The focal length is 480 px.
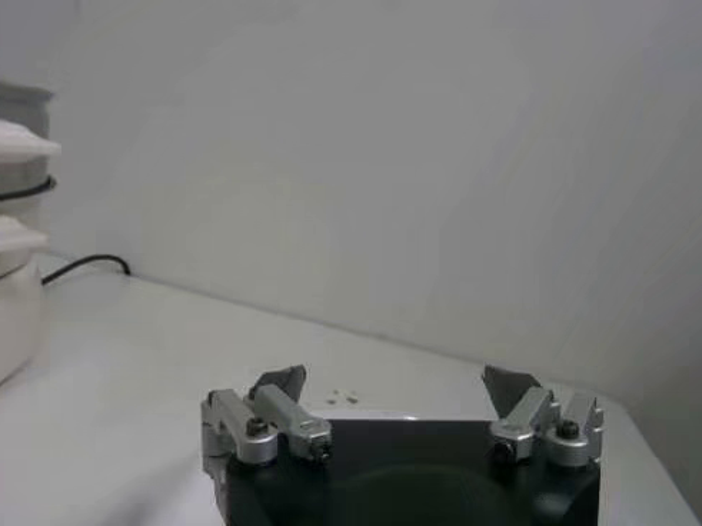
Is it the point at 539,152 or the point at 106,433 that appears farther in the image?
the point at 539,152

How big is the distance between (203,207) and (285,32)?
230 mm

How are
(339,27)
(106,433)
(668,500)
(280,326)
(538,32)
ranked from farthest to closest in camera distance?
(280,326)
(339,27)
(538,32)
(668,500)
(106,433)

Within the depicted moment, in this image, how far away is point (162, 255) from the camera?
25.11 inches

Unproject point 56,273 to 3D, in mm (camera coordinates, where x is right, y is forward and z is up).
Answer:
(-340, 562, -13)

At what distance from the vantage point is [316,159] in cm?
55.5

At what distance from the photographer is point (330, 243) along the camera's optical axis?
57.3cm

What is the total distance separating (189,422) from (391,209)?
1.014 feet

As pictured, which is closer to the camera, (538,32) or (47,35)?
(538,32)

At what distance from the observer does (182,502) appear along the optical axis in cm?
27.9

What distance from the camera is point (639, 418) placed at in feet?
1.72

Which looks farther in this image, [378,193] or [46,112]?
[378,193]

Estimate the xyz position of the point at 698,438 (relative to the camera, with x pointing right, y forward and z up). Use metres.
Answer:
(0.394, 0.513, -0.199)

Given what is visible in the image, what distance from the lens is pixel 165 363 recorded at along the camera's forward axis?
0.44 meters

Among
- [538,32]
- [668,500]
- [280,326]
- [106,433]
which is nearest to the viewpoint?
[106,433]

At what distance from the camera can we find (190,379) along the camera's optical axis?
0.42 meters

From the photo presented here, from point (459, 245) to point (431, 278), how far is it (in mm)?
51

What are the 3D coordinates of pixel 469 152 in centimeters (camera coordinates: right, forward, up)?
(12.9, 50.8, 12.0)

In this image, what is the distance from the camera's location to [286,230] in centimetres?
58.4

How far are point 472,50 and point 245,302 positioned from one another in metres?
0.40

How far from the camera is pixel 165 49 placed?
0.57 m

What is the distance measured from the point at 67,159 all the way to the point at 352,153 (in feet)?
1.27

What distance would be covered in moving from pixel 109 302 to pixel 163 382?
19.7 cm
